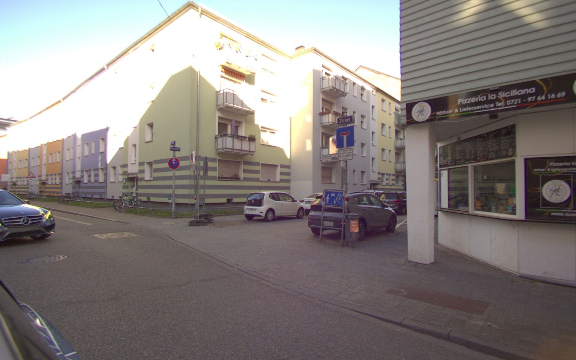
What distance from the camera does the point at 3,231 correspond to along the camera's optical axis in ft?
24.4

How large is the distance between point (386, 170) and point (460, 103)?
30.0m

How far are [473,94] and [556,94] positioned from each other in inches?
45.0

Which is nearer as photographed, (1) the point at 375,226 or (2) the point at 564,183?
(2) the point at 564,183

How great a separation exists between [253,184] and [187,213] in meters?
5.52

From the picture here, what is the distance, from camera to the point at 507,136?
582cm

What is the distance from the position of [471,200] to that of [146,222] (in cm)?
1335

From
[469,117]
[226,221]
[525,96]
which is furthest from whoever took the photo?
[226,221]

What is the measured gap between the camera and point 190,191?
58.5 ft

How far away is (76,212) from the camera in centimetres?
2009

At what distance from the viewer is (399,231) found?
1140 centimetres

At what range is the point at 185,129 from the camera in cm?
1816

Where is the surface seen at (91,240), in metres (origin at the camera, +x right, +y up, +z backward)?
(-5.51, -1.72, -8.61)

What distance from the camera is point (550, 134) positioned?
522cm

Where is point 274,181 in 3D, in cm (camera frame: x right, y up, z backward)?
(-69, -15, -2372)

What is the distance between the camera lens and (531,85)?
16.2ft

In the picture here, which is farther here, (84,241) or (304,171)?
(304,171)

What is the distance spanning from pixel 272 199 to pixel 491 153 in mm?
9956

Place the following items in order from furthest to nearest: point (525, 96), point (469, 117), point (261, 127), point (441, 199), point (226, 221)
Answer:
point (261, 127) → point (441, 199) → point (226, 221) → point (469, 117) → point (525, 96)

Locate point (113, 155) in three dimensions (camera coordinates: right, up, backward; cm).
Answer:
(-1477, 200, -2593)

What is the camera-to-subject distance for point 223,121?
793 inches

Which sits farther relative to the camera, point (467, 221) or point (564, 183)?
point (467, 221)

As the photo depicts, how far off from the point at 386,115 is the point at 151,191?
86.7 feet
